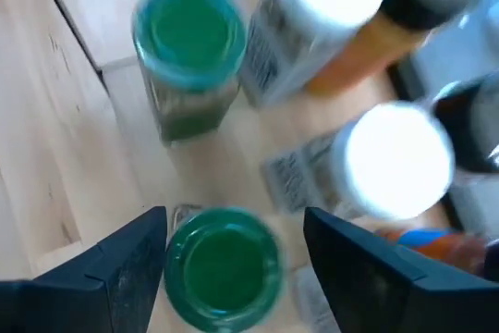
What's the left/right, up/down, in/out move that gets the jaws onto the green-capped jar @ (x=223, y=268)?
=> left 0.6 cm / down 1.3 cm / back 1.1 cm
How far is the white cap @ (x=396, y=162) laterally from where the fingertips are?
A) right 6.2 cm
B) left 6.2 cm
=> A
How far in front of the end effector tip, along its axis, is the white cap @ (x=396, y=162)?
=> 1.3 cm
